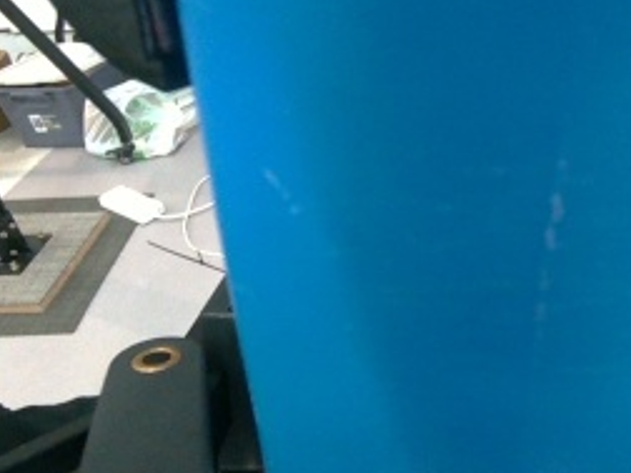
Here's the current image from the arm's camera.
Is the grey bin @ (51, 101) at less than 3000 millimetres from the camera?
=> yes
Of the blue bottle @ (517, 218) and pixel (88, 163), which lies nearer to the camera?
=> blue bottle @ (517, 218)
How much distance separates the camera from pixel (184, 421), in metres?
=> 0.067
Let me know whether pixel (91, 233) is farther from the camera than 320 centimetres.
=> no
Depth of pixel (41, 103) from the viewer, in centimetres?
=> 237.4
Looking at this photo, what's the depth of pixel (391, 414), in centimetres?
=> 5.4
